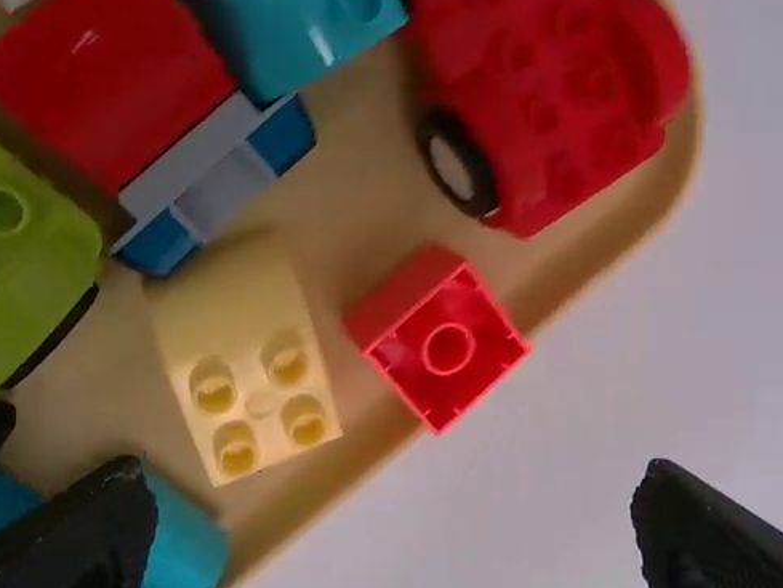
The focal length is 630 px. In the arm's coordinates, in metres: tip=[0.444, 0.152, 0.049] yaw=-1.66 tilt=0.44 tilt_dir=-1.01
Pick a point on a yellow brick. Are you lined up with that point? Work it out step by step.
Yellow brick: pixel (247, 356)
Spot straight below the gripper: (313, 381)
Gap right in the image ≈ -0.014 m
Gap up in the image ≈ 0.007 m
Image right, in the arm's axes = (cos(yaw), sin(yaw)) = (cos(-1.66), sin(-1.66)) = (-0.089, -0.996)
Image up, in the arm's axes = (-sin(yaw), cos(yaw)) = (0.996, -0.089)
Move = gap right × image right + gap up × image up = -0.014 × (-0.089, -0.996) + 0.007 × (0.996, -0.089) = (0.008, 0.013) m
Target = tip + move = (0.444, 0.152) + (0.008, 0.013) = (0.452, 0.165) m
Distance to move = √(0.008² + 0.013²) = 0.015 m
Lined up (within 0.02 m)? 0.015 < 0.02, so yes
